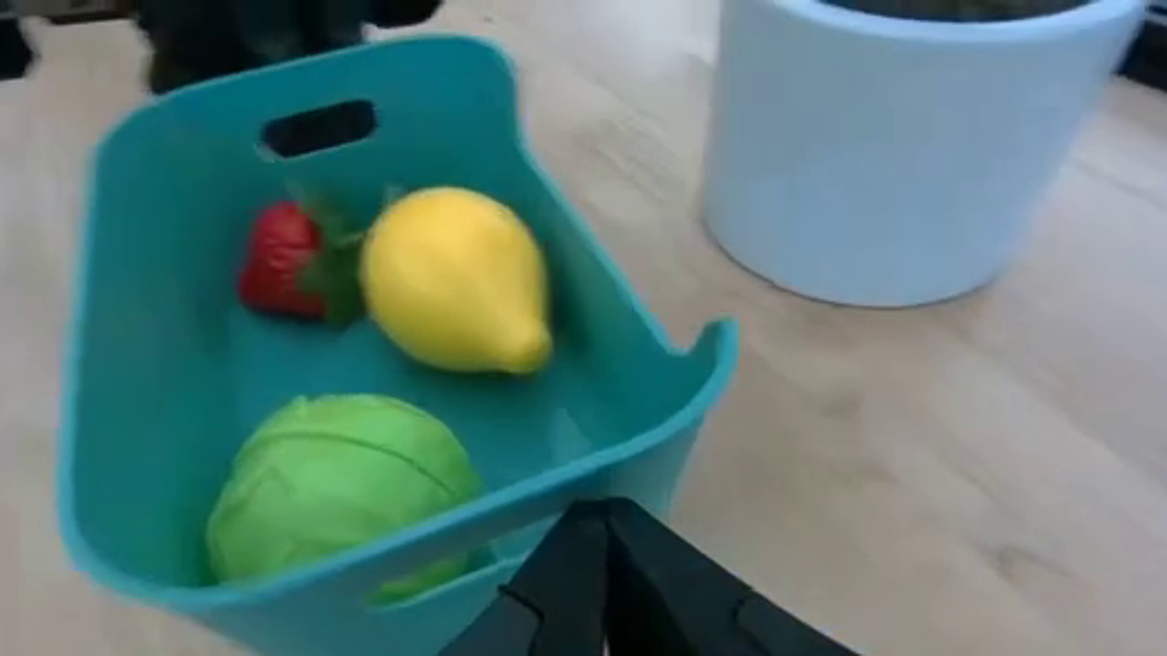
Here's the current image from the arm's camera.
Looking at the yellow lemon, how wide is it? 4.5 cm
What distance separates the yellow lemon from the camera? 16.4 cm
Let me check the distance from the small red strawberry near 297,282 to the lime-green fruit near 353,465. 9.0 cm
